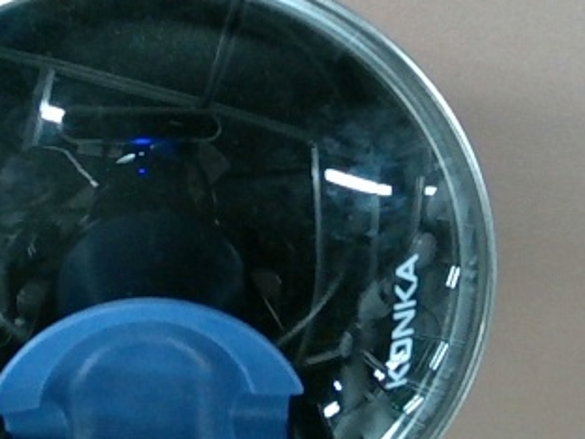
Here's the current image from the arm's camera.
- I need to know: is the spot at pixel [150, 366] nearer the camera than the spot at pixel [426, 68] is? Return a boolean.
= true
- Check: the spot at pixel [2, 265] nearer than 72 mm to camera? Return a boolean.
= false
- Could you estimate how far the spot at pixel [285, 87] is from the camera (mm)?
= 178
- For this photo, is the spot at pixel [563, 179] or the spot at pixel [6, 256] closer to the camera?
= spot at pixel [6, 256]
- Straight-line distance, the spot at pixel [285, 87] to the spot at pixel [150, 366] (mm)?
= 77
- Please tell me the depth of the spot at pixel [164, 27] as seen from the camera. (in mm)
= 168
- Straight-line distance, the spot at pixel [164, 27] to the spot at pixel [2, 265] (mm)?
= 72
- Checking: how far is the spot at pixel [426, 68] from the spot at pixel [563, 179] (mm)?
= 72
